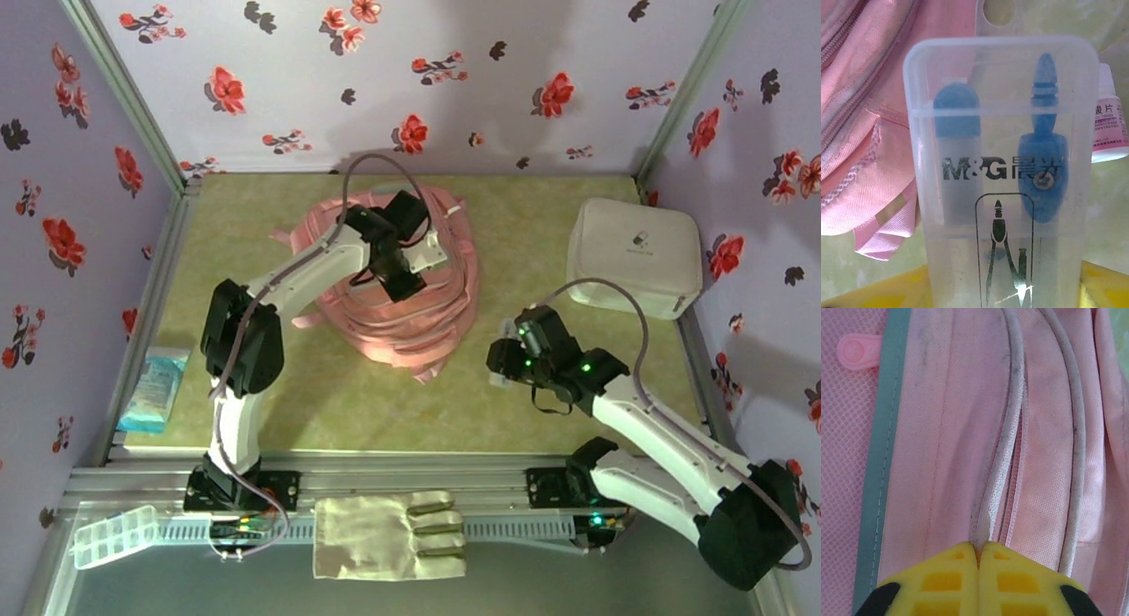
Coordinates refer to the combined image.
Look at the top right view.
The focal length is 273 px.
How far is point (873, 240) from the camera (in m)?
0.217
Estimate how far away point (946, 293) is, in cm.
7.3
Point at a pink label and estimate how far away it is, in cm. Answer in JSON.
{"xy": [1110, 126], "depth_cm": 13.9}
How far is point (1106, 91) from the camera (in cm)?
14.3
